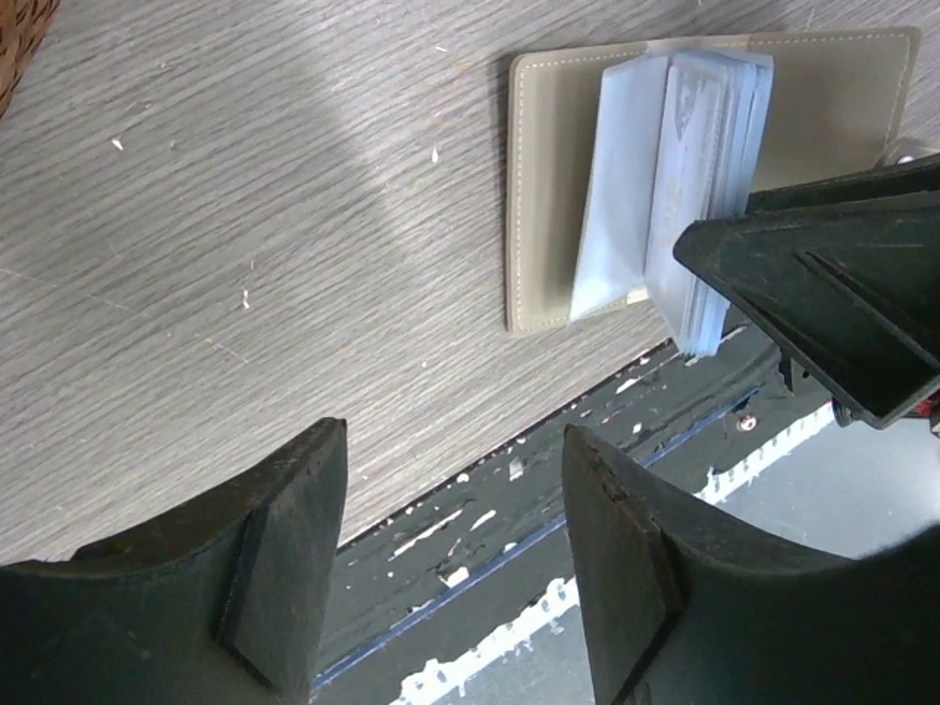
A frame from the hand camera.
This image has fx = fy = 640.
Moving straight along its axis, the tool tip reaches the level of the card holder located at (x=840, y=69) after 19 centimeters.
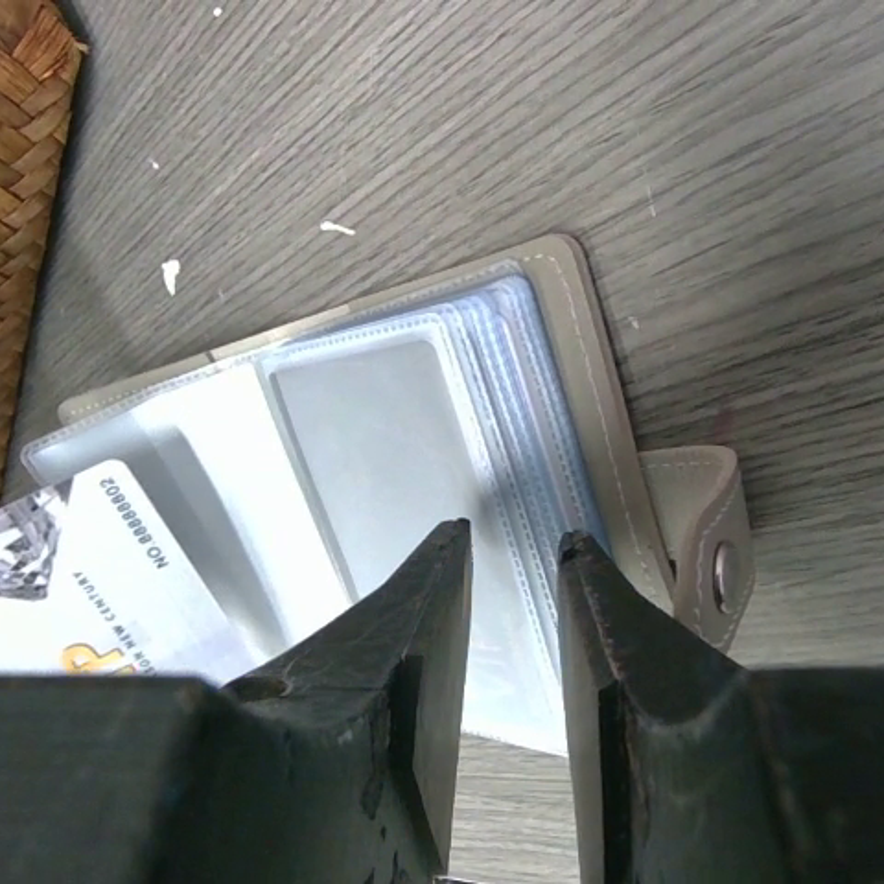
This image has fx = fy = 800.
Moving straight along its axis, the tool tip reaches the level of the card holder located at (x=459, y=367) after 2 centimeters.
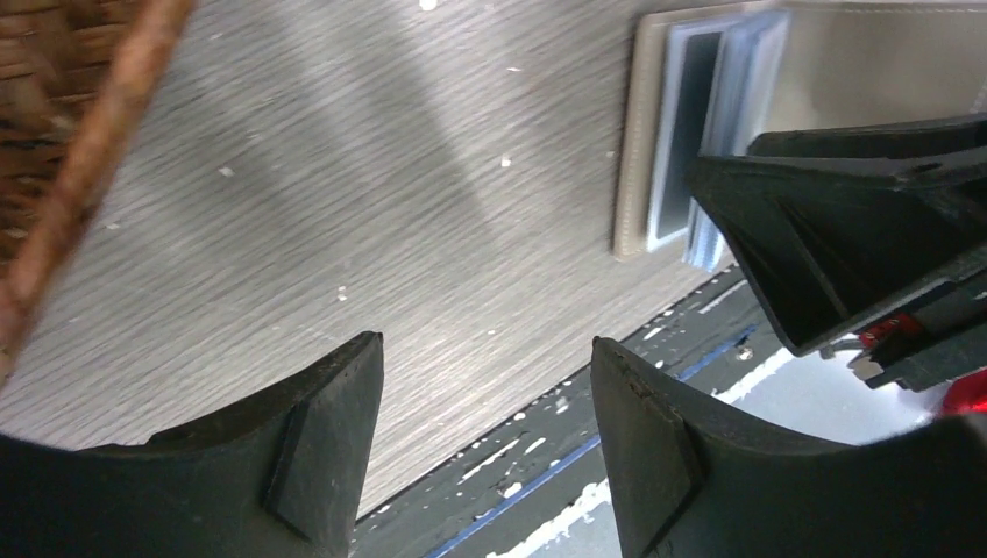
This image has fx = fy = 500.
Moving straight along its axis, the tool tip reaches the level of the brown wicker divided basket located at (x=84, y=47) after 3 centimeters.
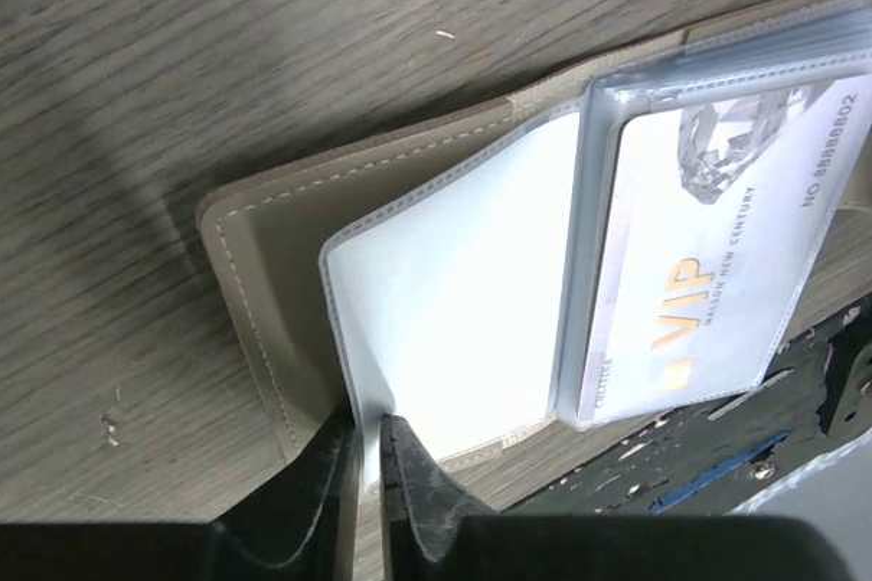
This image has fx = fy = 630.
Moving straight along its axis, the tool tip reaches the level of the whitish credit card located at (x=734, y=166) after 3 centimeters.
